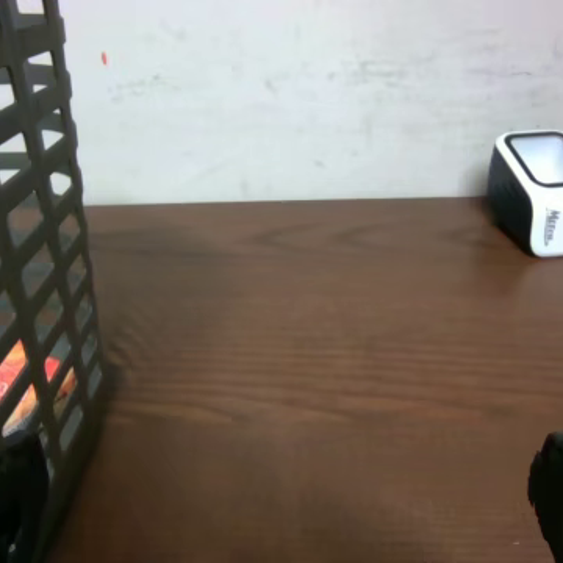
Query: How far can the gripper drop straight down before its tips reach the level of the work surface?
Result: approximately 16.5 centimetres
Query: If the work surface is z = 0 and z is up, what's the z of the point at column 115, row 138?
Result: approximately 7.9 centimetres
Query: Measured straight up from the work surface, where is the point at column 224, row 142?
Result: approximately 7.1 centimetres
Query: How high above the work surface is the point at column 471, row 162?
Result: approximately 4.1 centimetres
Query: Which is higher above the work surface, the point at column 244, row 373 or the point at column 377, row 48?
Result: the point at column 377, row 48
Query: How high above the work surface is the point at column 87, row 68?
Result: approximately 15.5 centimetres
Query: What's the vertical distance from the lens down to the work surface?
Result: approximately 24.4 centimetres
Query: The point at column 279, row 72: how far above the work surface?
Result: approximately 14.5 centimetres
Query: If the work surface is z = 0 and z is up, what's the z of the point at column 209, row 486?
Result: approximately 0.0 centimetres
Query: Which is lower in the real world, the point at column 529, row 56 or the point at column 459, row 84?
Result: the point at column 459, row 84
